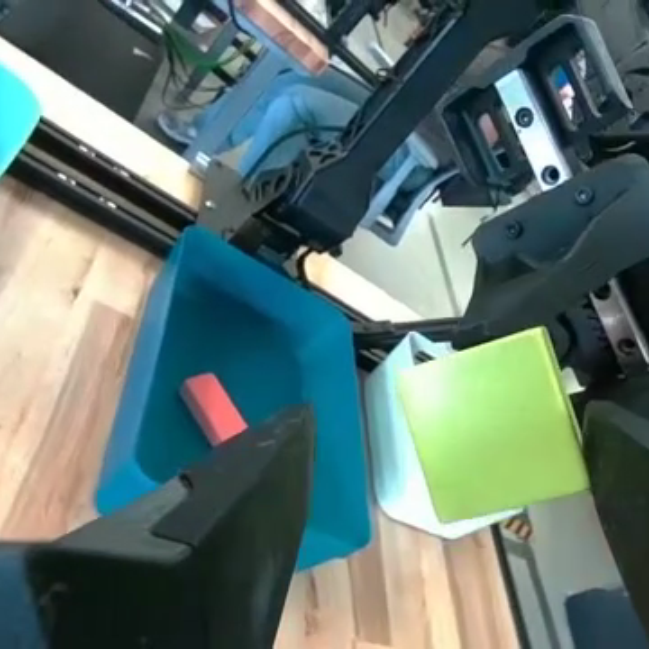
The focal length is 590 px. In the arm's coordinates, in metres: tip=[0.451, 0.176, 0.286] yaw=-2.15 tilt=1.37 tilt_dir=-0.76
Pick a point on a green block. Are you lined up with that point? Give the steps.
Green block: at (485, 404)
Going straight down, the gripper lands at: (458, 431)
Gap right in the image ≈ 0.001 m
Gap up in the image ≈ 0.003 m
Image right, in the arm's axes = (cos(yaw), sin(yaw)) = (cos(-2.15), sin(-2.15)) = (-0.547, -0.837)
Image up, in the arm's axes = (-sin(yaw), cos(yaw)) = (0.837, -0.547)
Move = gap right × image right + gap up × image up = 0.001 × (-0.547, -0.837) + 0.003 × (0.837, -0.547) = (0.002, -0.002) m
Goal = tip + move = (0.451, 0.176) + (0.002, -0.002) = (0.453, 0.174) m
Length of the move = √(0.002² + (-0.002)²) = 0.003 m
Lined up (within 0.02 m)? 0.003 < 0.02, so yes
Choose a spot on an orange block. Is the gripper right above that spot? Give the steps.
Orange block: at (202, 390)
Going straight down, the gripper lands at: (458, 431)
Gap right in the image ≈ 0.023 m, ignoring height (the point only appears left of the landing spot because of the viewpoint)
Gap up in the image ≈ 0.267 m
Image right, in the arm's axes = (cos(yaw), sin(yaw)) = (cos(-2.15), sin(-2.15)) = (-0.547, -0.837)
Image up, in the arm's axes = (-sin(yaw), cos(yaw)) = (0.837, -0.547)
Move = gap right × image right + gap up × image up = 0.023 × (-0.547, -0.837) + 0.267 × (0.837, -0.547) = (0.211, -0.165) m
Goal = tip + move = (0.451, 0.176) + (0.211, -0.165) = (0.662, 0.011) m
Length of the move = √(0.211² + (-0.165)²) = 0.268 m
Lined up (within 0.02 m)? 0.268 ≥ 0.02, so no
